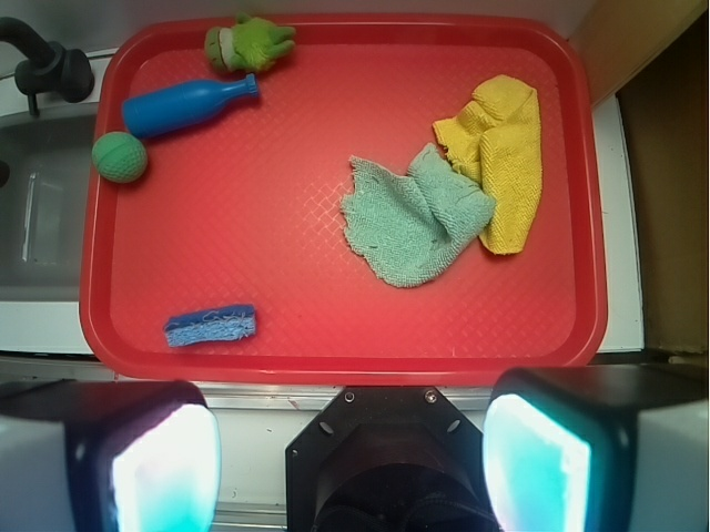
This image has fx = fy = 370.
Question: How far from the camera would you say the blue sponge near <210, 326> is? No need to be exact.
Answer: 26 centimetres, roughly.

Question: How far from the camera would you say the green ball near <120, 156> is? No need to be exact.
Answer: 27 centimetres, roughly.

Question: How far from the camera would you say the blue bottle near <182, 105> is? No need to be exact.
Answer: 28 centimetres, roughly.

Question: How far from the camera would you say the yellow cloth near <506, 156> is? No need to be exact.
Answer: 26 centimetres, roughly.

Question: How far from the camera would you say the pale grey-blue rag near <415, 222> is? No need to be exact.
Answer: 28 centimetres, roughly.

Question: How far from the camera would you say the red tray near <277, 254> is? No need to be exact.
Answer: 29 centimetres, roughly.

Question: What's the range from the camera to the green plush toy near <247, 44>? No need to be exact.
Answer: Its depth is about 28 centimetres.

